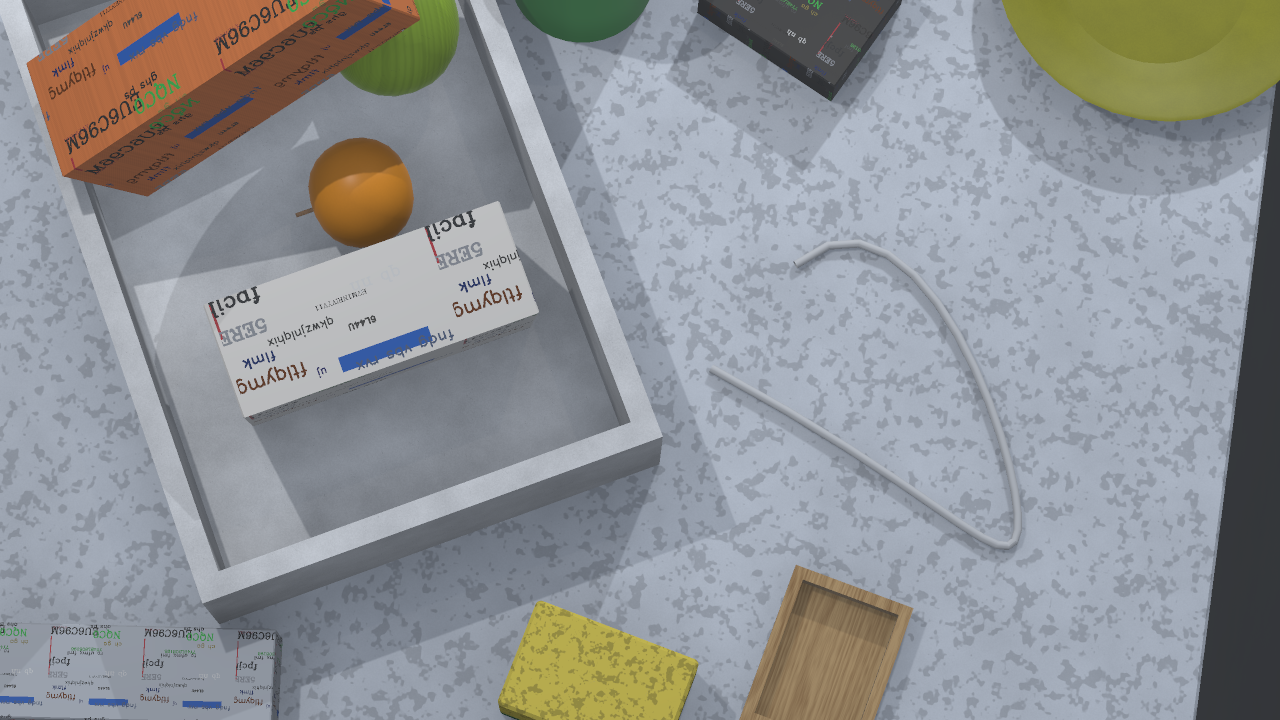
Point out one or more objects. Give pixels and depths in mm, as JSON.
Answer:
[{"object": "box", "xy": [372, 314], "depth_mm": 1576}]

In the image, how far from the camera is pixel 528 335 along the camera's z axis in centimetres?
168.0

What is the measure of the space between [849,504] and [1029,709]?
151mm

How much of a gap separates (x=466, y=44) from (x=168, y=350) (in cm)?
24.7

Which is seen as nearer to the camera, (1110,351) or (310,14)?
(310,14)

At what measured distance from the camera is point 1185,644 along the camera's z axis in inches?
64.92

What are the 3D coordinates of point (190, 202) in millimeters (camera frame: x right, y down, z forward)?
(-257, -90, 1695)

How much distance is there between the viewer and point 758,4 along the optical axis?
5.589 ft

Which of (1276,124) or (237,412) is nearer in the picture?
(237,412)

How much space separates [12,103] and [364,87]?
0.22 m

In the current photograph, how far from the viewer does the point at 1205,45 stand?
1.73 meters

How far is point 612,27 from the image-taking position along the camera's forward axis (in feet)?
5.61

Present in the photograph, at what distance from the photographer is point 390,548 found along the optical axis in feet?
5.29

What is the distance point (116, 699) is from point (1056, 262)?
1.905 feet

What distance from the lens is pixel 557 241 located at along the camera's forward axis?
1.65m

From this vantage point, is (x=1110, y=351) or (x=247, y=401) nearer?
(x=247, y=401)

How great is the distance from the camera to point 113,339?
1601mm

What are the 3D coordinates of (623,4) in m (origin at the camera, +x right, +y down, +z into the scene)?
(-0.009, -0.202, 1.684)
